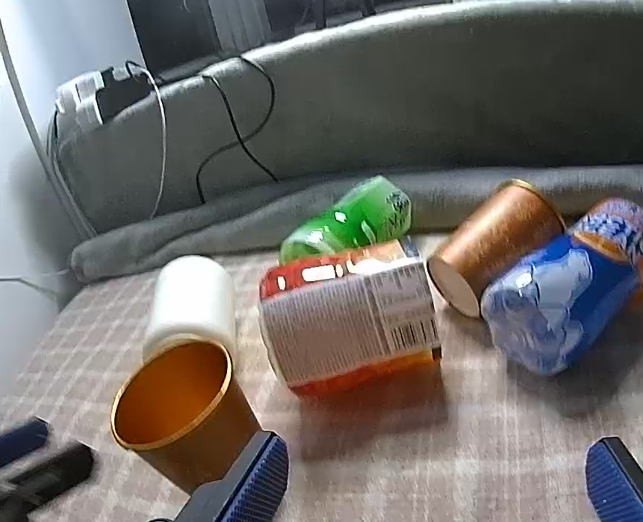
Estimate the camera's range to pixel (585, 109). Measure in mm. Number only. 363
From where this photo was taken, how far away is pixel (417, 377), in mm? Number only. 278
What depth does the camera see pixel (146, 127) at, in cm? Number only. 53.3
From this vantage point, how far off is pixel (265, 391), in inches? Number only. 12.5
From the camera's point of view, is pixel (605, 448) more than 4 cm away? Yes
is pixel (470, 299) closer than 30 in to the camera Yes
